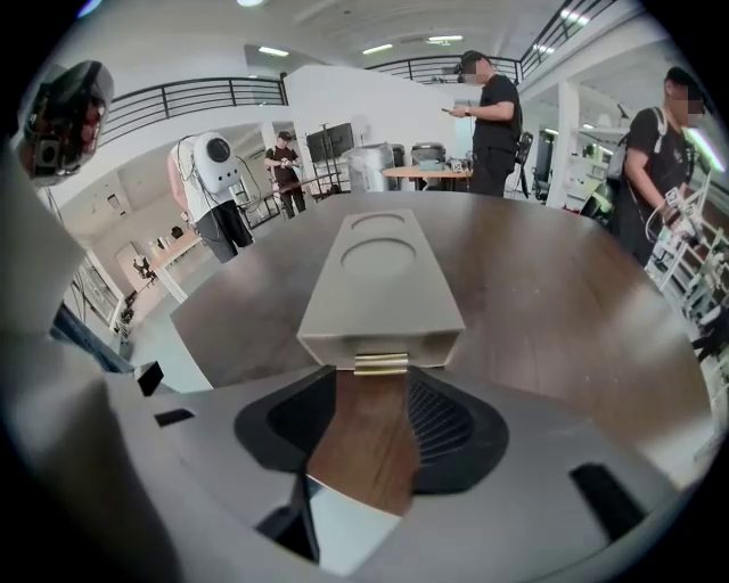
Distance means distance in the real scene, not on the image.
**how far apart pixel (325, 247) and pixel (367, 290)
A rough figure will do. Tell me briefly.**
Estimated: 0.25 m.

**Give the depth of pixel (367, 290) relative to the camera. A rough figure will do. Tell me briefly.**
Somewhere near 0.14 m.

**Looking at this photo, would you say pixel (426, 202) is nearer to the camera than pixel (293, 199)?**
Yes

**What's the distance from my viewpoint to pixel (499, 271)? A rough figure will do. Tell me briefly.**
Approximately 0.23 m.

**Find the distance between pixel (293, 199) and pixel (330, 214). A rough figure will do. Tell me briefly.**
They're about 2.72 m apart.

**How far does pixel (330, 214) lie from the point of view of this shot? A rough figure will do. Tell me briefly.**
Looks like 0.54 m.

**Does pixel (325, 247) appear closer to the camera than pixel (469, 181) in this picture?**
Yes

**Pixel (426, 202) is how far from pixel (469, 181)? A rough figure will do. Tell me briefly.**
Close to 1.03 m.

